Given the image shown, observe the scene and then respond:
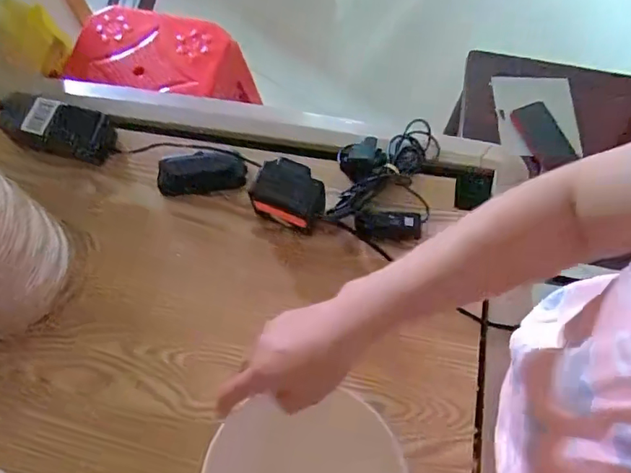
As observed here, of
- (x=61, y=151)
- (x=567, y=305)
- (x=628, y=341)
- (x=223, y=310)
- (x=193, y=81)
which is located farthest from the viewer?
(x=193, y=81)

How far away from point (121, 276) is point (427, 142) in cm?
41.3

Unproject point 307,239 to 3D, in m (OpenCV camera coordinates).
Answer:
(-0.009, 0.004, 0.606)

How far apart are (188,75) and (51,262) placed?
1.600ft

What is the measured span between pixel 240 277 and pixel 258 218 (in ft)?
0.238

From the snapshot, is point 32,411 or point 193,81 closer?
point 32,411

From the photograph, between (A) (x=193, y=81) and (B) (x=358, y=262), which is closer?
(B) (x=358, y=262)

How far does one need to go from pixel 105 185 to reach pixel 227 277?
208 millimetres

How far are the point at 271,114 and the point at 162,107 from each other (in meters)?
0.151

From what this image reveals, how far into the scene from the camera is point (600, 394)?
0.314 m

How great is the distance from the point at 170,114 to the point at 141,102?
53 mm

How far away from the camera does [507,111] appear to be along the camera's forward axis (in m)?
1.086

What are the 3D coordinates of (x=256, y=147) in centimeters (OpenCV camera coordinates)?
(-7.8, -11.8, 69.5)

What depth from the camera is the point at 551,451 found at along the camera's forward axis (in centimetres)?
38.7

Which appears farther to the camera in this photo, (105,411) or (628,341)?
(105,411)

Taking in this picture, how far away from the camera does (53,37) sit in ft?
3.344

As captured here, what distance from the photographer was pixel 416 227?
24.67 inches

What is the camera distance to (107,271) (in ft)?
2.065

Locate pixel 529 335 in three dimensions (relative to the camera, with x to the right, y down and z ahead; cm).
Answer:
(22.2, 10.3, 54.6)

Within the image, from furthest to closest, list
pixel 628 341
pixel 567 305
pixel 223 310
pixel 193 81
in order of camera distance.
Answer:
pixel 193 81 → pixel 223 310 → pixel 567 305 → pixel 628 341

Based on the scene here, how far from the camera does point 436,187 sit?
65.1 centimetres

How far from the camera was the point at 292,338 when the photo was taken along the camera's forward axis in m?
0.409

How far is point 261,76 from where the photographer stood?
1.968m
